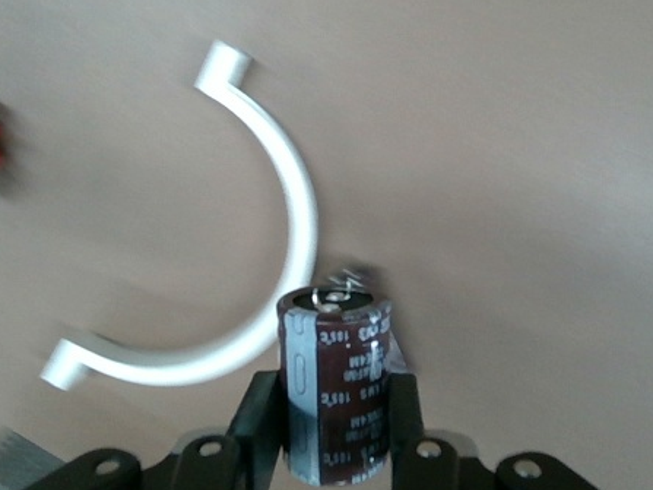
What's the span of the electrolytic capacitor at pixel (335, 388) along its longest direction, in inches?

2.0 inches or so.

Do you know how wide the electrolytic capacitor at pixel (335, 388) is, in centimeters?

Something like 2.7 centimeters.

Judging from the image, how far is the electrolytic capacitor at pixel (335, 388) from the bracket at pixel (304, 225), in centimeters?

About 15.0 centimeters apart.

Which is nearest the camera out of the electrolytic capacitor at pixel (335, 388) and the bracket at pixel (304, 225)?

Should be the electrolytic capacitor.

